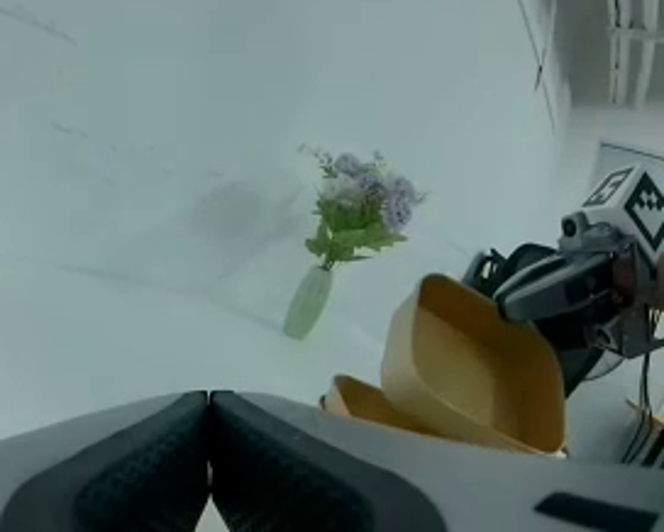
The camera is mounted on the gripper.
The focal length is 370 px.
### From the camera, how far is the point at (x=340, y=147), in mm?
796 mm

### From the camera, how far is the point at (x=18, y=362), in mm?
232 mm

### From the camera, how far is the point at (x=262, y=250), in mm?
724 mm

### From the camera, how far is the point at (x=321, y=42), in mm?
648 mm

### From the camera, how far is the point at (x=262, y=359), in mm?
506 mm

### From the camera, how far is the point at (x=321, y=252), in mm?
653 mm

